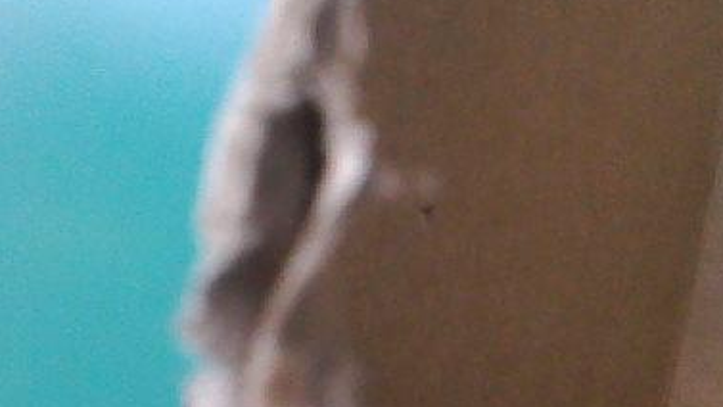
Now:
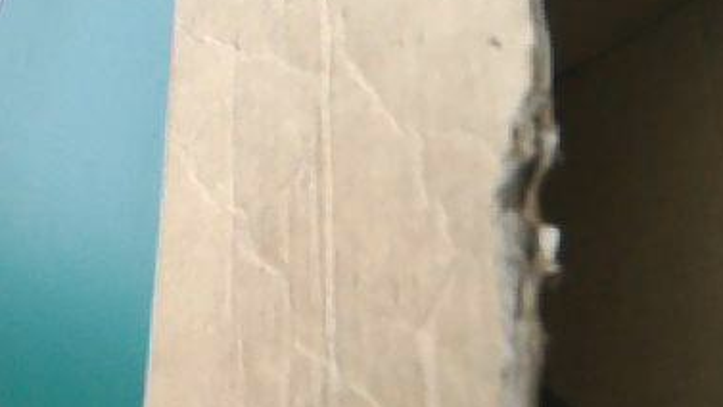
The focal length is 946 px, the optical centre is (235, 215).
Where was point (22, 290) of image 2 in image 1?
[138, 31]
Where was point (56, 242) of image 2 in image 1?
out of view
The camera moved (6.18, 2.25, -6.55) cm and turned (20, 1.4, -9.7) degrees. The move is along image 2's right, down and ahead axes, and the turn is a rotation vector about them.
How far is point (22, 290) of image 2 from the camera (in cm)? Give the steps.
Match in image 1: (138, 31)
Lens distortion: small
With the camera's turn undone = (138, 31) rotated by (-20, -1.4, 9.7) degrees = (120, 347)
Shift in x = 120 - 22 = 98 px
Pixels from centre = 120 - 235 = -115 px
Depth = (focal length * move right - pixels from centre * move ahead) / shift = (946 * 6.18 - (-115) * (-6.55)) / 98 = (5846.28 - 753.25) / 98 = 5093.03 / 98 = 52.0 cm
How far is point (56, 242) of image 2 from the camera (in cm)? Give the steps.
Match in image 1: out of view, so can't triangulate
Depth by eye ≈ 51.6 cm
